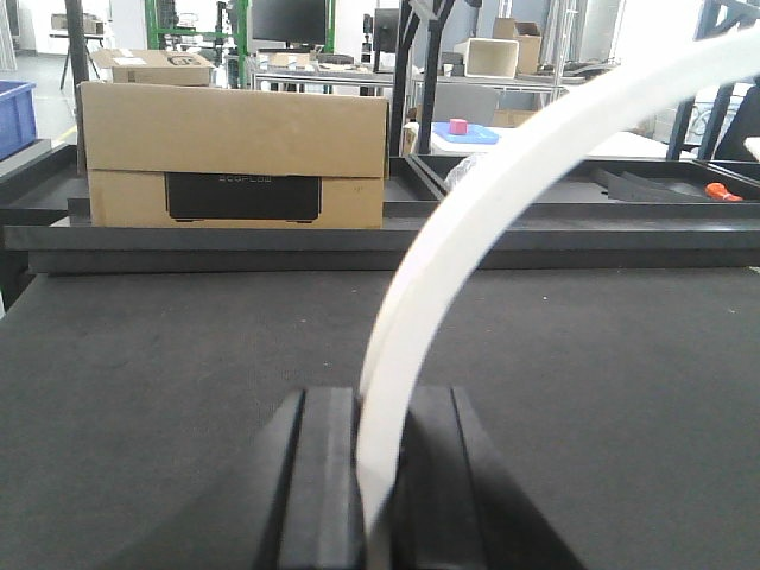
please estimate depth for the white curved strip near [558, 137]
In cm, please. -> 8.4 cm
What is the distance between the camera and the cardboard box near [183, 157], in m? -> 0.890 m
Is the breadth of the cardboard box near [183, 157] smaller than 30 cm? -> yes
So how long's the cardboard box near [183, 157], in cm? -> 44.6 cm
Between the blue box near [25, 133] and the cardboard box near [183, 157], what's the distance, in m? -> 0.908 m
